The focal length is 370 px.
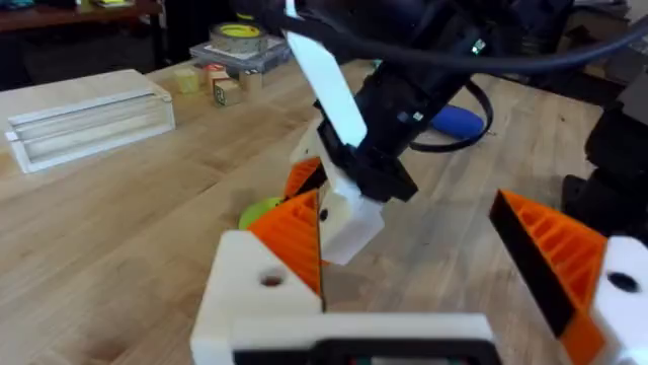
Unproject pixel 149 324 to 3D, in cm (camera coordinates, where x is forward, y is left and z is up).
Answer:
(29.2, 13.6, -11.0)

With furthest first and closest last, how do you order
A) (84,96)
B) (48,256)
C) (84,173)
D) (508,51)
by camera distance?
(84,96) → (84,173) → (48,256) → (508,51)

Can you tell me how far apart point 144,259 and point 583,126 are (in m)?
0.787

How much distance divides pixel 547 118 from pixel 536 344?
1.796ft

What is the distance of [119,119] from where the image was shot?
19.00 inches

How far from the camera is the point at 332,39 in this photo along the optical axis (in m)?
0.156

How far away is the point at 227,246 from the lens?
0.143m

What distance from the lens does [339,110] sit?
237 millimetres

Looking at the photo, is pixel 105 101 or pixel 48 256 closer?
pixel 48 256

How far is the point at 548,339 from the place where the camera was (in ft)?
1.067

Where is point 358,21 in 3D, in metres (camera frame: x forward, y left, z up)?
(0.235, -0.024, 0.105)

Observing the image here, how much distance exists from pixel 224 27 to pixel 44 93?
374 millimetres

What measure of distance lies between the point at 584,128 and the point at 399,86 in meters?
0.636

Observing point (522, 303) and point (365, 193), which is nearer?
point (365, 193)

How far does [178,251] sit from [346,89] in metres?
0.231

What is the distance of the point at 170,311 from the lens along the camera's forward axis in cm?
30.3

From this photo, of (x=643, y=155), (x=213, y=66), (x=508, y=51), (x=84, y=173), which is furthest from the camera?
(x=213, y=66)

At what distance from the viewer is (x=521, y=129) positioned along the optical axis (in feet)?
2.185

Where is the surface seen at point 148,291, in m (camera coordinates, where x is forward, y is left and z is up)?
(0.315, 0.148, -0.090)

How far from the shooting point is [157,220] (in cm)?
38.2

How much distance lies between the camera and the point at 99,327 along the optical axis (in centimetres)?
28.5

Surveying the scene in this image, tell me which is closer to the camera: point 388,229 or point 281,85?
point 388,229
